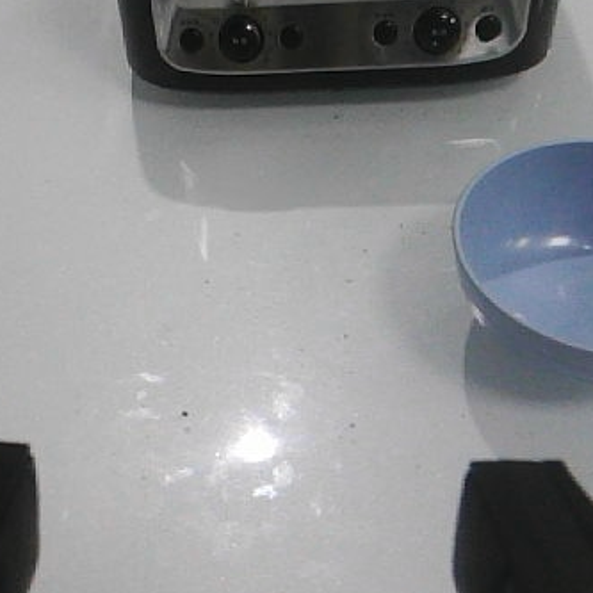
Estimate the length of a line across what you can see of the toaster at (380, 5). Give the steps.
Physical span ≈ 25.4 cm
Edges: (120, 5), (556, 5)
Span in the image = 556 − 120 = 436 px
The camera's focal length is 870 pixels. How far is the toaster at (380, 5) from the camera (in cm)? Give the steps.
Distance = focal length × physical span / span in the image = 870 × 25.4 / 436 = 50.7 cm
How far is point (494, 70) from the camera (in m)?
0.533
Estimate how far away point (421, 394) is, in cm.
41.0
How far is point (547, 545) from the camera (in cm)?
9.2
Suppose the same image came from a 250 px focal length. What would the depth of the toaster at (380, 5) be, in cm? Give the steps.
Distance = focal length × physical span / span in the image = 250 × 25.4 / 436 = 14.6 cm
